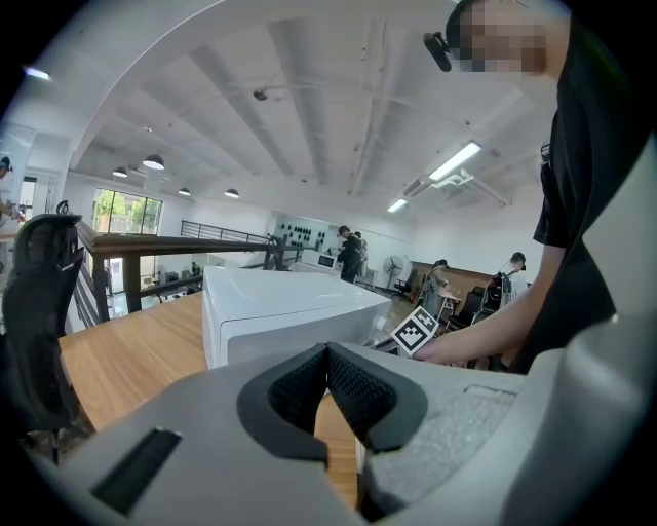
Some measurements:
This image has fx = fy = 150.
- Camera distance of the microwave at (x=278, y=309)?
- approx. 23 centimetres
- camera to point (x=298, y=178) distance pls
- approx. 522 centimetres
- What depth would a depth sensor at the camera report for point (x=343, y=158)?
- approx. 370 centimetres
